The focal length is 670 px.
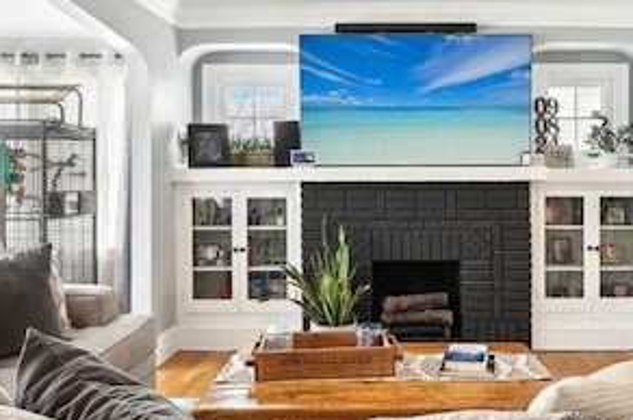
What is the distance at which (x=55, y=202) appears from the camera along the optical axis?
15.0 feet

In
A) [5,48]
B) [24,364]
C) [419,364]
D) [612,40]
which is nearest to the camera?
[24,364]

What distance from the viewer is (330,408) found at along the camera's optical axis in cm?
209

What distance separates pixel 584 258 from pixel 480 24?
5.76ft

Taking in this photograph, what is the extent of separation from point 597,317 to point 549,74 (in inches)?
70.2

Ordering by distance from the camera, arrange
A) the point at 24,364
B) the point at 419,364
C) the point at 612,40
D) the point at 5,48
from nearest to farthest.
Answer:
the point at 24,364, the point at 419,364, the point at 612,40, the point at 5,48

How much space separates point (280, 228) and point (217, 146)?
0.71m

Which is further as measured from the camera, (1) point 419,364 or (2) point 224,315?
(2) point 224,315

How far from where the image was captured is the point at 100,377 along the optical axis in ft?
3.87

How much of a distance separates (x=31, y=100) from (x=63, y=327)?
263 centimetres

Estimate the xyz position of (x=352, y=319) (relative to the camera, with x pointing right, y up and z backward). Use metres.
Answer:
(0.20, -0.56, -3.47)

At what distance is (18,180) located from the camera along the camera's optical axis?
14.6ft

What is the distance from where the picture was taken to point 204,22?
15.0 feet

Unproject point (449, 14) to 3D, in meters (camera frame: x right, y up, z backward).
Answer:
(0.89, 1.30, -4.27)

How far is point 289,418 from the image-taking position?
6.92 feet

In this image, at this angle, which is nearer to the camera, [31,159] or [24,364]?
[24,364]

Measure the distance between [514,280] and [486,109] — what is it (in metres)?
1.16

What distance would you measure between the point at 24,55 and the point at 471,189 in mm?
3532

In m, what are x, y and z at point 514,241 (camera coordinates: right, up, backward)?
(1.32, -0.21, -4.29)

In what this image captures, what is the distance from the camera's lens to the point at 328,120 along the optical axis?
4.49 meters

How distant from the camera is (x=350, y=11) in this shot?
4.37 metres

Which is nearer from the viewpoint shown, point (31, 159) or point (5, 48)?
point (31, 159)

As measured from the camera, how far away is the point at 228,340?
4.77m
